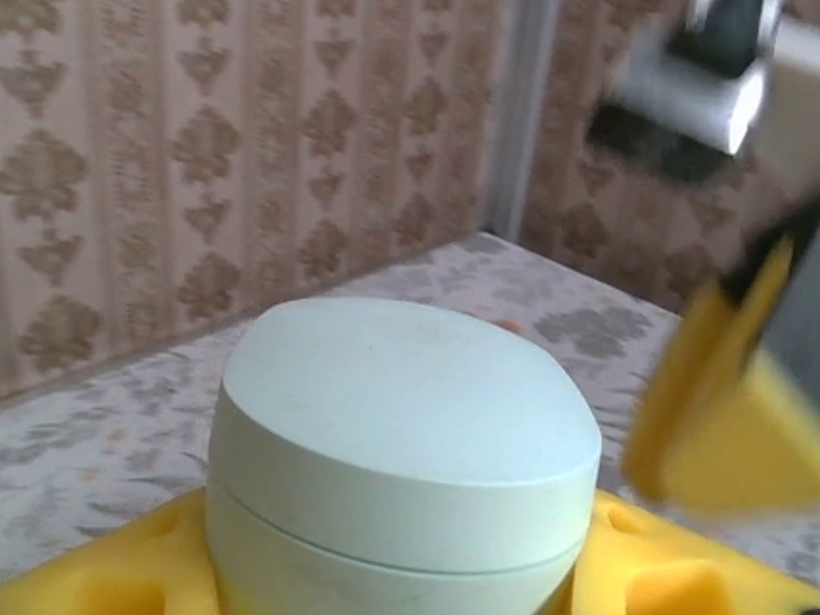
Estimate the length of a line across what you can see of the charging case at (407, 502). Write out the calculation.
True size ≈ 3.5 cm
Edge pixels: (211, 467), (585, 535)
Size in pixels = √((585 − 211)² + (535 − 467)²) = 380 px
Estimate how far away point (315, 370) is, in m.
0.074
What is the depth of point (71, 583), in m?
0.067
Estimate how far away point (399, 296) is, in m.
0.760
